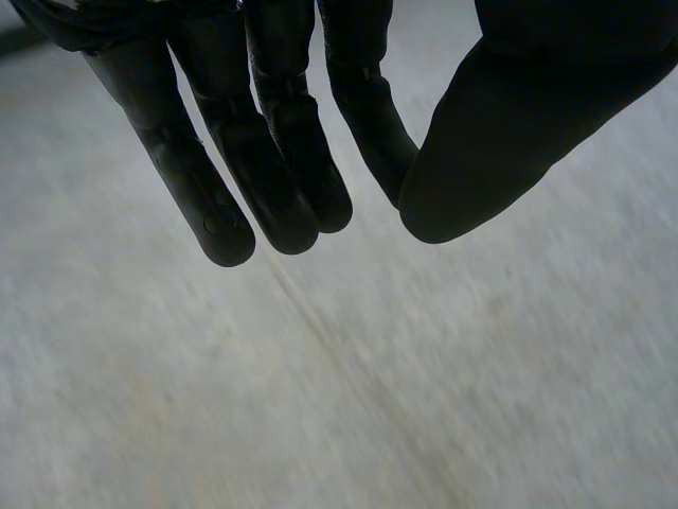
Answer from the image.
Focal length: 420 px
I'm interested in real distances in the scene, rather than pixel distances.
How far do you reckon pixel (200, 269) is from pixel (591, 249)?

78 cm.

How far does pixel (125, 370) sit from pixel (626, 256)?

97 cm.

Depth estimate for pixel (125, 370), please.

70 cm.

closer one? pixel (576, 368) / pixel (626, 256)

Pixel (576, 368).

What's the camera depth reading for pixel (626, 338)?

75 cm.

